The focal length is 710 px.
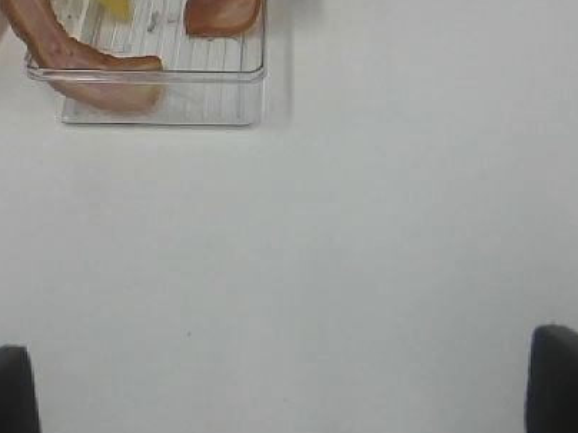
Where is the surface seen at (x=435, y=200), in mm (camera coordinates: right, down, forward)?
(82, -9, 401)

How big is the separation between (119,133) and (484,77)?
229mm

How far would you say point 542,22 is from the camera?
483mm

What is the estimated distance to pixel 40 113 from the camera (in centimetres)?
42.9

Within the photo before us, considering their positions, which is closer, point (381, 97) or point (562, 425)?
point (562, 425)

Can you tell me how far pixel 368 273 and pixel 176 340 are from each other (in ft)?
0.341

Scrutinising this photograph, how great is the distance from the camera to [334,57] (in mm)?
461

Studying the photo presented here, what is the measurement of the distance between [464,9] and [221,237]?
0.793ft

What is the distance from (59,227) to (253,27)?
0.187m

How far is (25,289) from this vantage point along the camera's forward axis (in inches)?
14.35

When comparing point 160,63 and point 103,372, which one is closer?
point 103,372

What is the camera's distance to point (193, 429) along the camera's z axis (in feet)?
1.077

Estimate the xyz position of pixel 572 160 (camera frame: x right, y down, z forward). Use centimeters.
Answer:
(16.4, -3.2, 41.9)

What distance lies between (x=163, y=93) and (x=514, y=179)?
205 mm

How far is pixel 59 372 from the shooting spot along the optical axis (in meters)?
0.341

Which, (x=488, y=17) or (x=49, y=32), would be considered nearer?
(x=49, y=32)

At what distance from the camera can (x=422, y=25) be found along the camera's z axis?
479 mm

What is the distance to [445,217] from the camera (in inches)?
15.54

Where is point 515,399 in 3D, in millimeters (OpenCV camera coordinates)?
(105, 85, 340)

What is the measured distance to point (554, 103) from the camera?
0.443m

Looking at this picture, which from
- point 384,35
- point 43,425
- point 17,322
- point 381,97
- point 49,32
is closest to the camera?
point 43,425

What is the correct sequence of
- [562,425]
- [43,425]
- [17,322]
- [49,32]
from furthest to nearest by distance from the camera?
1. [49,32]
2. [17,322]
3. [43,425]
4. [562,425]

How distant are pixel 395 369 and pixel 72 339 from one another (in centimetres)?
15.8
